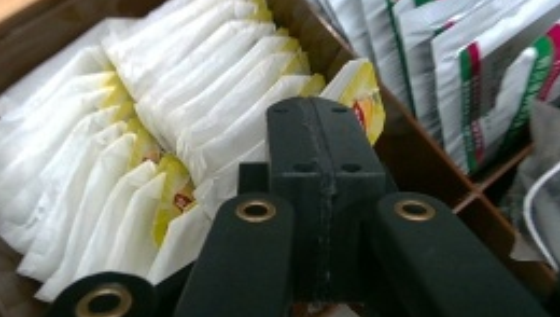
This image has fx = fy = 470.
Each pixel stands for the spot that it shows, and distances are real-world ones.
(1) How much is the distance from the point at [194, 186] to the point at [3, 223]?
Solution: About 2.4 in, straight-line.
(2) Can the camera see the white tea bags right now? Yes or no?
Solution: Yes
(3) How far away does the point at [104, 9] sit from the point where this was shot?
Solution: Looks like 6.3 in.
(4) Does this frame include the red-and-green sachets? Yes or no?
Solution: Yes
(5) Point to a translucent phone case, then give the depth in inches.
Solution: This image doesn't seem to have a translucent phone case in it.
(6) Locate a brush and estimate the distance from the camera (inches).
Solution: I can't tell, because I don't see any brush.
